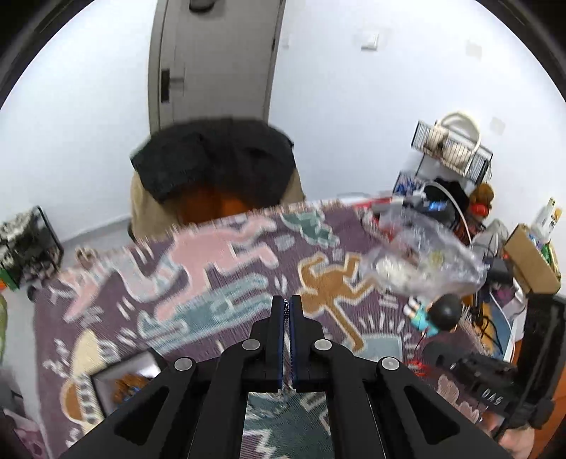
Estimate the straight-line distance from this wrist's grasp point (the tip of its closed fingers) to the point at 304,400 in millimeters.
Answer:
189

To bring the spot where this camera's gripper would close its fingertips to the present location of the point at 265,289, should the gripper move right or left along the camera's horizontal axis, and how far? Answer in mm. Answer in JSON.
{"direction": "left", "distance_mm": 30}

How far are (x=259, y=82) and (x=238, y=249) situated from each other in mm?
1477

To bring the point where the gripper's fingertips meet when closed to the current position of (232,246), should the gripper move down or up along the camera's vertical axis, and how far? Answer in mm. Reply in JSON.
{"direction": "up", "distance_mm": 32}

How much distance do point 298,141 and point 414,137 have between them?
88.2 cm

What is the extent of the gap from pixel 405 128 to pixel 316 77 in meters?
0.638

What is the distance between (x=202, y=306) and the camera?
306 mm

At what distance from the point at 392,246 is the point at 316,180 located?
957mm

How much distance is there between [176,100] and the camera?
3.453ft

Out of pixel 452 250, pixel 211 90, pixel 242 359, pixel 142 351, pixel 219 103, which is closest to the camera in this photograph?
pixel 242 359

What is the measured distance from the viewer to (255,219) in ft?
1.448

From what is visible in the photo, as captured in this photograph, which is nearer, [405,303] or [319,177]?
[405,303]

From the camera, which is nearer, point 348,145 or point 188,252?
point 188,252

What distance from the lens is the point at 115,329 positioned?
0.241 meters

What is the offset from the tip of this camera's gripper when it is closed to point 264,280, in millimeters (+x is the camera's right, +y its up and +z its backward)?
(-34, -24, -228)

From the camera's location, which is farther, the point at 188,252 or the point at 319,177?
the point at 319,177

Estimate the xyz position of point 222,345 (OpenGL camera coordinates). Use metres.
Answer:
(-0.085, -0.137, -0.267)

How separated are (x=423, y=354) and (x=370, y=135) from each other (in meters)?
0.947

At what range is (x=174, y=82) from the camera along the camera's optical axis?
95.3 centimetres

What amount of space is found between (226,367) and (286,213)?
434 millimetres

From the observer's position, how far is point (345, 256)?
0.425 meters

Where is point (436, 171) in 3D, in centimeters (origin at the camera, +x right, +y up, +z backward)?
(56.6, 27.8, -63.2)

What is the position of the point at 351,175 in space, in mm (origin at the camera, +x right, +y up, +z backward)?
(337, 357, -1032)

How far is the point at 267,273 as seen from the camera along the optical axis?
37.1 cm

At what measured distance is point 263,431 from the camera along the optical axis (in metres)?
0.188

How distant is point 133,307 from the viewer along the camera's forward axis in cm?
27.7

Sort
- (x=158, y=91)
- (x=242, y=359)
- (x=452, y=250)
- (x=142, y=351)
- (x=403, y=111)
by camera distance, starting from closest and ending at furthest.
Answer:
(x=242, y=359) < (x=142, y=351) < (x=452, y=250) < (x=403, y=111) < (x=158, y=91)
